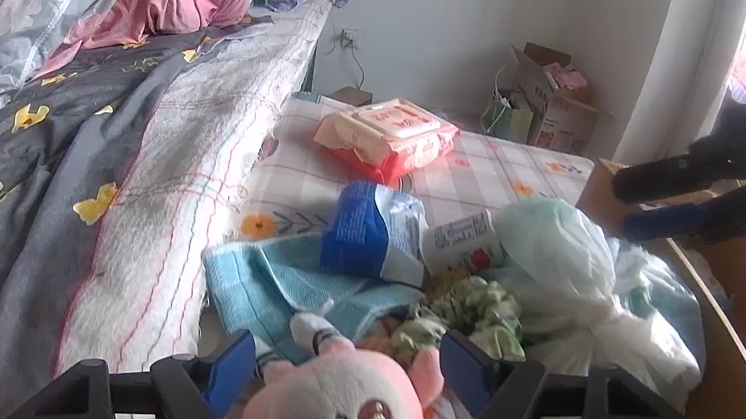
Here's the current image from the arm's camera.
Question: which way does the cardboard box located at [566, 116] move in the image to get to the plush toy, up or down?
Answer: Down.

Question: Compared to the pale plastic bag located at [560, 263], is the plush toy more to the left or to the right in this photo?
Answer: Left.

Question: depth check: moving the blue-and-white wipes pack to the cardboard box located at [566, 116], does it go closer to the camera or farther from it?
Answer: Farther.

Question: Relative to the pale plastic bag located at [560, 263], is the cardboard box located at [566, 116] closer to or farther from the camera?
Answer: Farther.

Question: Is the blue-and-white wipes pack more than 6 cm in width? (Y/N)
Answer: Y.

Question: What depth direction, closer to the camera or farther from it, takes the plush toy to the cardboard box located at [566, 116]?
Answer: Farther.

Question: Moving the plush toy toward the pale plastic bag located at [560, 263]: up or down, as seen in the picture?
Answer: Up.

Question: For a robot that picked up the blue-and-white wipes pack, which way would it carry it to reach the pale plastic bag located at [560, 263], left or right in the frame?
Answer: Right.

